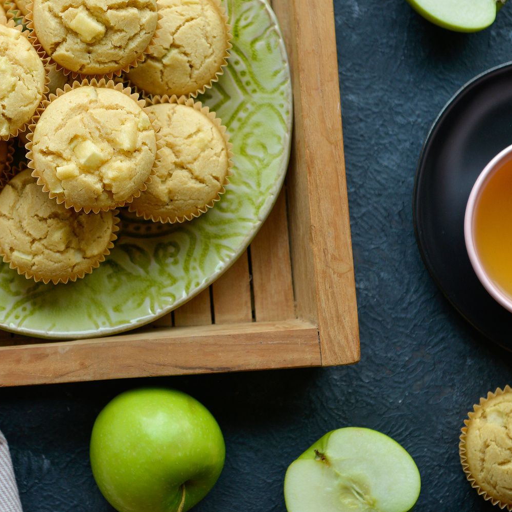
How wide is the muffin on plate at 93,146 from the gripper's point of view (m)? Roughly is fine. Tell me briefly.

0.06 m

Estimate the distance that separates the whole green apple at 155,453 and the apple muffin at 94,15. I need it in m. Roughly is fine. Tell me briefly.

It comes to 0.22 m.

